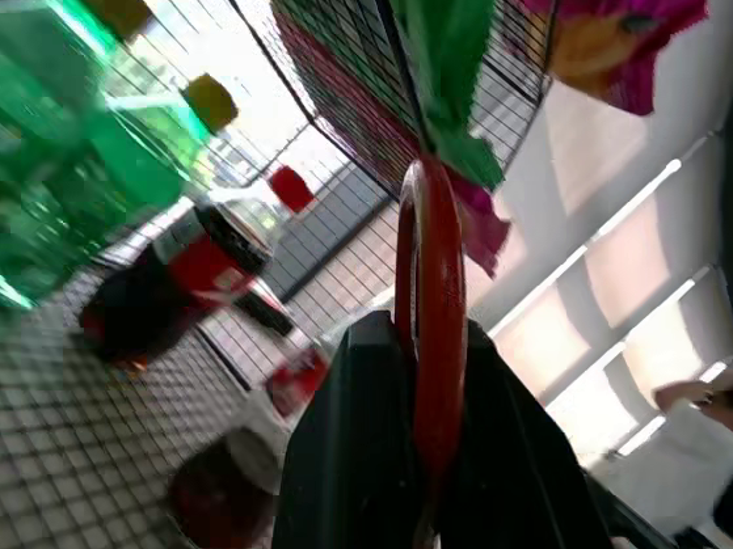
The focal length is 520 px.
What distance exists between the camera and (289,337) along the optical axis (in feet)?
2.316

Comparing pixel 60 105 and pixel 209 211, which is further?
pixel 209 211

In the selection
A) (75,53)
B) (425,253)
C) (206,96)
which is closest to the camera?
(425,253)

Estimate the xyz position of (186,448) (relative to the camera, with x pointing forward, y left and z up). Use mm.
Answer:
(311, 109, -107)

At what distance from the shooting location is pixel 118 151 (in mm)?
241

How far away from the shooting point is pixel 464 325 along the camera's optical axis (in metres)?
0.064

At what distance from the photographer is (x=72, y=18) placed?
201mm

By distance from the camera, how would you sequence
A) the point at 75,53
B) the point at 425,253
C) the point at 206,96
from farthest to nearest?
1. the point at 206,96
2. the point at 75,53
3. the point at 425,253

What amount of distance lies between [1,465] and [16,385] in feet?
0.170

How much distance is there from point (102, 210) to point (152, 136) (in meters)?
0.044

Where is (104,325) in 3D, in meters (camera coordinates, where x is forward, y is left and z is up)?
(0.324, 0.167, -0.033)

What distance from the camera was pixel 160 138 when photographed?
0.832 ft

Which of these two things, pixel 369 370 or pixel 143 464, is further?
pixel 143 464

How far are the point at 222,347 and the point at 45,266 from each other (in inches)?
9.73

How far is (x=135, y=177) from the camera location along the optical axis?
0.252 metres

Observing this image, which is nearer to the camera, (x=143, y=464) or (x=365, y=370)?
(x=365, y=370)

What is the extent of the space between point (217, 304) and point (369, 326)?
271 millimetres

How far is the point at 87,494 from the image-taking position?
220mm

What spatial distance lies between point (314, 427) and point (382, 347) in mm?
15

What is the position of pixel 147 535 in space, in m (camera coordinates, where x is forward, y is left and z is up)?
(0.233, 0.101, -0.121)

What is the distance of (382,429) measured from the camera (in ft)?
0.202

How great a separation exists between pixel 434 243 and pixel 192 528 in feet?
0.828

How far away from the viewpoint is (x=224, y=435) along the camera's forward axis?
291 mm
